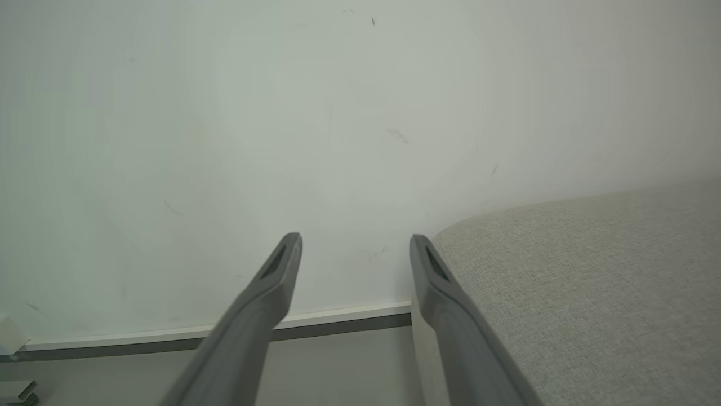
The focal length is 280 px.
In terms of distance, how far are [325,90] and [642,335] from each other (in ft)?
1.442

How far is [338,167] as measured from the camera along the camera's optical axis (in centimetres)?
47.0

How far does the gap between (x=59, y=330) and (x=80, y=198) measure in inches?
16.58

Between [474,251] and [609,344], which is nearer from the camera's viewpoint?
[609,344]

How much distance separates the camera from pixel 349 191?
49.0 cm

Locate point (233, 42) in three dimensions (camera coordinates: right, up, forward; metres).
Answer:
(-0.176, 0.261, 0.383)

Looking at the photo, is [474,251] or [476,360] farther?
[474,251]

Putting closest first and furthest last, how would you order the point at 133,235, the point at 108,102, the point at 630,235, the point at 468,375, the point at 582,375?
the point at 468,375 < the point at 582,375 < the point at 630,235 < the point at 108,102 < the point at 133,235

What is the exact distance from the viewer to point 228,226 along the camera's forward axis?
0.521m

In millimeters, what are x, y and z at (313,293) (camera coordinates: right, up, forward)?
(-96, -149, 602)

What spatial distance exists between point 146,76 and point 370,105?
34.2 centimetres

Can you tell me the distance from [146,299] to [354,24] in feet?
2.255

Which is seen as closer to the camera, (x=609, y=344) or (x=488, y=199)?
(x=609, y=344)

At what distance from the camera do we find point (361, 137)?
17.54 inches

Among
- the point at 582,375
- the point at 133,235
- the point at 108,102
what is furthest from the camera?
the point at 133,235

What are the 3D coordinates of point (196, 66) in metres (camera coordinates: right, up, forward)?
(-0.237, 0.235, 0.396)

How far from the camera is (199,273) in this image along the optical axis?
22.55 inches

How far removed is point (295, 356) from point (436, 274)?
24.38 inches

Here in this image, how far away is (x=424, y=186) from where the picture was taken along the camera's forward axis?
0.487 metres

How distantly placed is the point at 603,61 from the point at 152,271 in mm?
893

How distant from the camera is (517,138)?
0.446 metres

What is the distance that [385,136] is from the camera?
1.463ft

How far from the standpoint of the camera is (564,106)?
0.422 m
